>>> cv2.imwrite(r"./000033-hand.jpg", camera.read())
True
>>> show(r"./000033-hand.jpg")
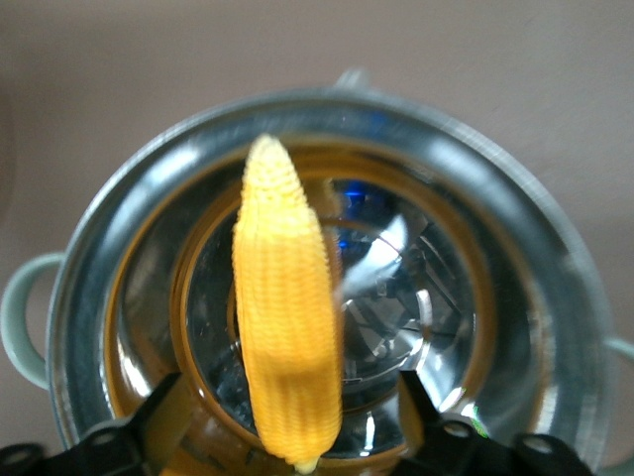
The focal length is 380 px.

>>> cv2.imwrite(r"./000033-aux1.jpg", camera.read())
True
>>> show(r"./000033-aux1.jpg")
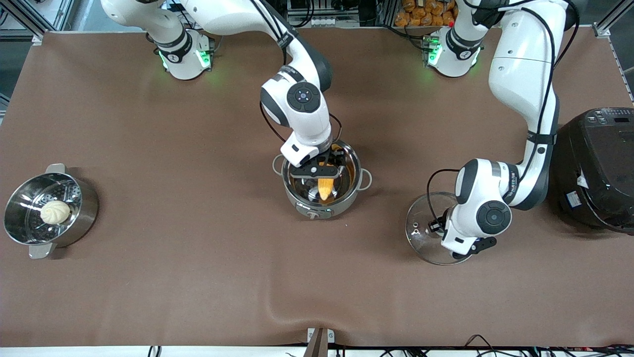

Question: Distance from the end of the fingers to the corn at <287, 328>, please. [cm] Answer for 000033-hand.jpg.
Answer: 2.2 cm

